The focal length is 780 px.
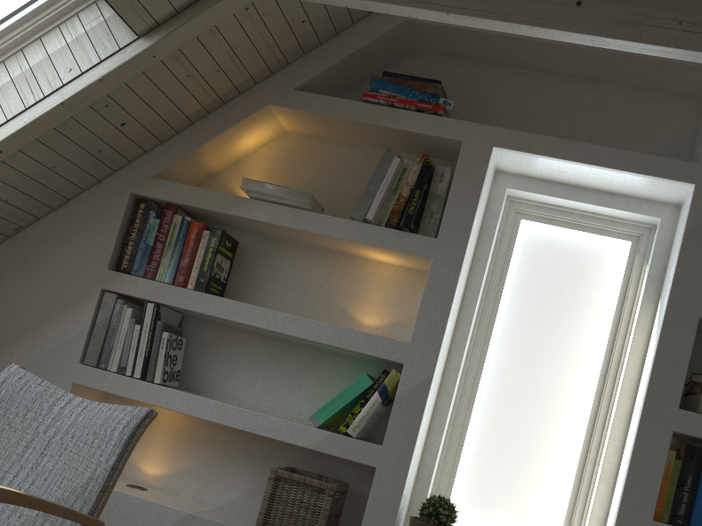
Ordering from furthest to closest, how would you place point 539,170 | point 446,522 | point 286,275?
1. point 286,275
2. point 539,170
3. point 446,522

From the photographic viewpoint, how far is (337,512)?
2402mm

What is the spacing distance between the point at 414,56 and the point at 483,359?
3.52ft

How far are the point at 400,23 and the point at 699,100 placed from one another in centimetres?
99

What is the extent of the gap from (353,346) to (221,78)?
0.93 metres

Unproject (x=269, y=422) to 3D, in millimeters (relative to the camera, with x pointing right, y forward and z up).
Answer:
(-252, 2375, -490)

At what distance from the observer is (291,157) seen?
9.17 feet

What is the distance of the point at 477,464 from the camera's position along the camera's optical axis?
101 inches

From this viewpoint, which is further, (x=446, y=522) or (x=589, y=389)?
(x=589, y=389)

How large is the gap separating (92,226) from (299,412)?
924 mm

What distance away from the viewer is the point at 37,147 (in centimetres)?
239

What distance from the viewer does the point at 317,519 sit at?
2.23 metres

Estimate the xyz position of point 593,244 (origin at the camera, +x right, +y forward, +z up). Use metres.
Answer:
(0.83, 2.66, 0.06)

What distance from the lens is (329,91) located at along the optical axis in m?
2.75

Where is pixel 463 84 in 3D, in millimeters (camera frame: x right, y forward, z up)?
(385, 2724, 600)

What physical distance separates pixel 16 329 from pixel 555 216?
1837 mm

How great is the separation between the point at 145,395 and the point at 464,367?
1036 millimetres

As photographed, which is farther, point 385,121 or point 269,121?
point 269,121

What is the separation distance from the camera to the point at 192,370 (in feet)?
8.81

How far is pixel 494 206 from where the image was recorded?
2.60 meters

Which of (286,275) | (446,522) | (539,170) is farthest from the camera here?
(286,275)

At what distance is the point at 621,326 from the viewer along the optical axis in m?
2.50

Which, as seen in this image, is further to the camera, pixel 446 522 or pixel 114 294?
pixel 114 294
